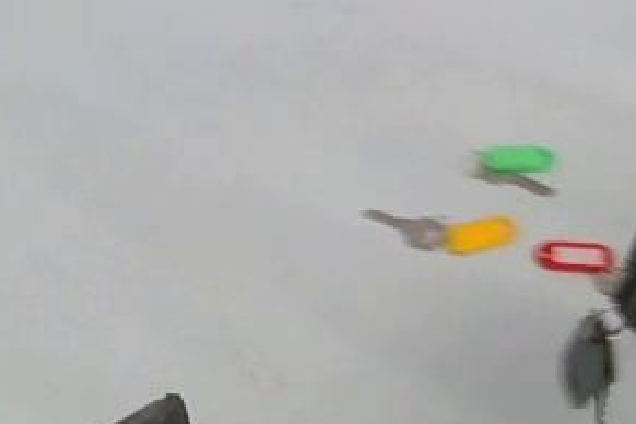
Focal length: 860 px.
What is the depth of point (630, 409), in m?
0.47
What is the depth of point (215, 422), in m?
0.47
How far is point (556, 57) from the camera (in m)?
0.64
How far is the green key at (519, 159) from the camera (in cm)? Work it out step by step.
Actual size ≈ 5.2 cm
Edges: (479, 159), (556, 159)
Size in the image = 556 − 479 = 77 px
Distance from the camera = focal length × actual size / size in the image = 860 × 5.2 / 77 = 58.1 cm
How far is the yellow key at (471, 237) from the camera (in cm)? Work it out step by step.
Actual size ≈ 4.8 cm
Edges: (443, 243), (516, 228)
Size in the image = √((516 − 443)² + (243 − 228)²) = 75 px
Distance from the camera = focal length × actual size / size in the image = 860 × 4.8 / 75 = 55.0 cm
